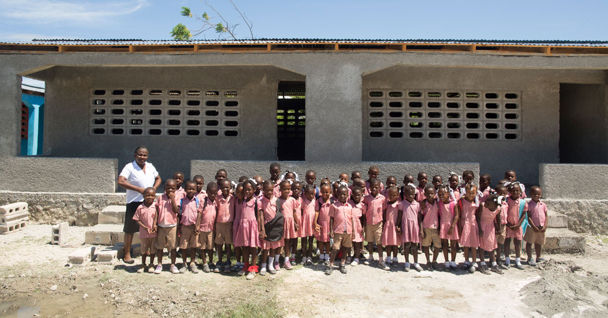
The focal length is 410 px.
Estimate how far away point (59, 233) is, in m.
6.125
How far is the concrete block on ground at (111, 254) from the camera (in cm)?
529.7
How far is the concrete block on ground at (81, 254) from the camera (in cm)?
522.7
